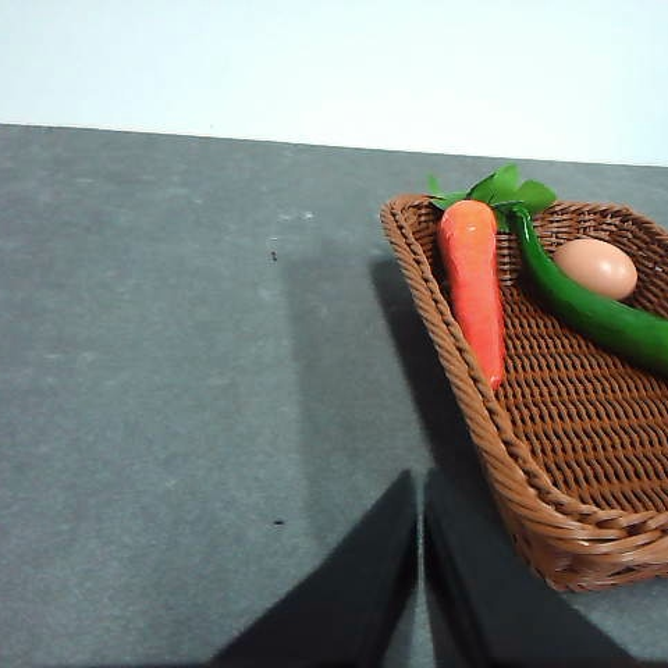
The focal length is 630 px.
I'm trying to figure out if the carrot near (473, 285) or the egg near (594, 269) is closer to the camera. Which?
Answer: The carrot
I'm trying to figure out if the basket near (635, 529) or the green pepper near (606, 312) is closer to the camera. Which?
Answer: The basket
The egg near (594, 269) length, in centimeters?
Answer: 5.6 centimetres
